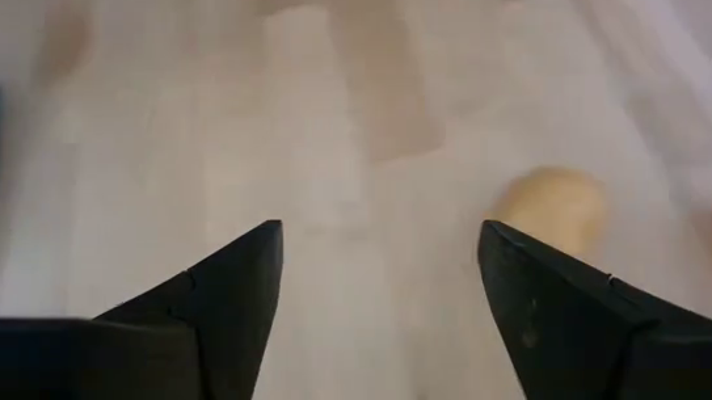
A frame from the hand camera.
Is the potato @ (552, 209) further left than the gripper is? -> No.
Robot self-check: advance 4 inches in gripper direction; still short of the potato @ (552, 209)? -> No.
